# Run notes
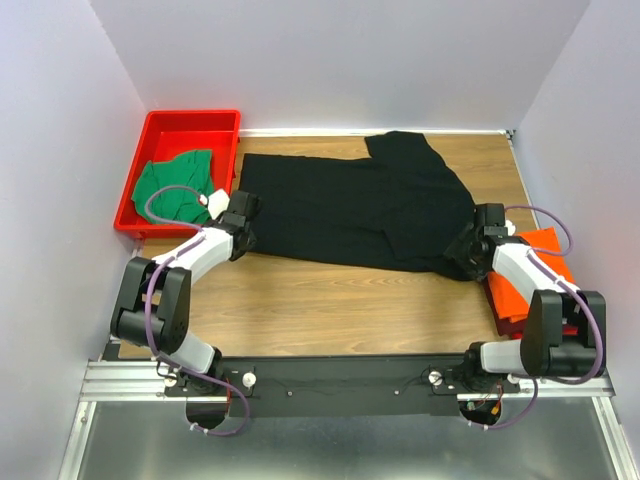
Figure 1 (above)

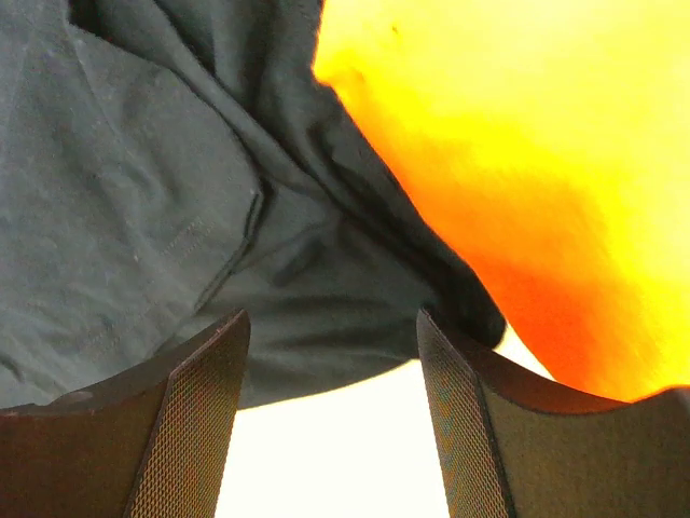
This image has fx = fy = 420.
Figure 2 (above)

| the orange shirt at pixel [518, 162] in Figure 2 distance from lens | 73mm |
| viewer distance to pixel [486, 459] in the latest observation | 80mm |
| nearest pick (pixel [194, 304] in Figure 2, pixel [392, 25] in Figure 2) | pixel [392, 25] in Figure 2 |
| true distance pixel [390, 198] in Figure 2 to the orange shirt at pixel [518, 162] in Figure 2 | 72mm |
